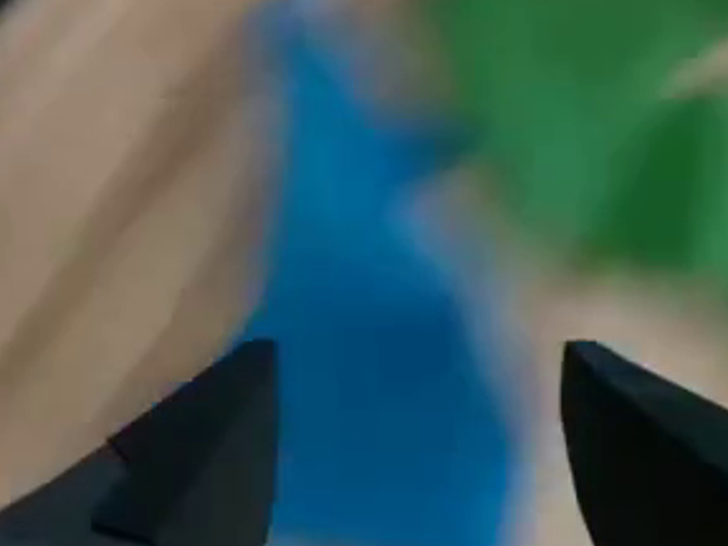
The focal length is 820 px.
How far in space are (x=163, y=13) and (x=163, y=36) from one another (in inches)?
0.58

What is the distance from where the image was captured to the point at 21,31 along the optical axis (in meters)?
0.350

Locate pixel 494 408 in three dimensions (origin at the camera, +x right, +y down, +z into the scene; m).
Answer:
(0.039, 0.041, 0.252)

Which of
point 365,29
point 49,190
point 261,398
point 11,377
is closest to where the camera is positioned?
point 261,398

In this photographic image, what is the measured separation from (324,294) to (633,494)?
19.4cm

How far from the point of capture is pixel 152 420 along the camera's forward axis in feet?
0.266

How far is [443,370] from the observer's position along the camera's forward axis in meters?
0.259

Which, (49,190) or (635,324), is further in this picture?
(49,190)

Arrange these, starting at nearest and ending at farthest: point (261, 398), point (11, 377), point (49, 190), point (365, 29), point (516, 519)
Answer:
point (261, 398), point (516, 519), point (11, 377), point (49, 190), point (365, 29)

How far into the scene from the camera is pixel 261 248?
0.286 metres

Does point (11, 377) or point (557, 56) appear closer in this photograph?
point (11, 377)

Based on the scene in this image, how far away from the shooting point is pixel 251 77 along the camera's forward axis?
1.080 feet

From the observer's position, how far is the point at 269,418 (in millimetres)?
96

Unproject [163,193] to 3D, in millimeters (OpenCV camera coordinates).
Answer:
(-74, -30, 300)

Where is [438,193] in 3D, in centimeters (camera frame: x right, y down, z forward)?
(2.7, -2.9, 29.5)

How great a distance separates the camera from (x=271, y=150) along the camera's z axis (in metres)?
0.309

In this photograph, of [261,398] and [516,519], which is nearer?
[261,398]

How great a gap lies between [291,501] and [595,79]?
197 mm

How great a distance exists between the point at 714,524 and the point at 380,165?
24.0cm

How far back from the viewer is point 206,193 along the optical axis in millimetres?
299

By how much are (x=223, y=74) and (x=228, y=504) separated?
0.275m

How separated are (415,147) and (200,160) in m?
0.081

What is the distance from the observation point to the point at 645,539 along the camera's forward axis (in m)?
0.083
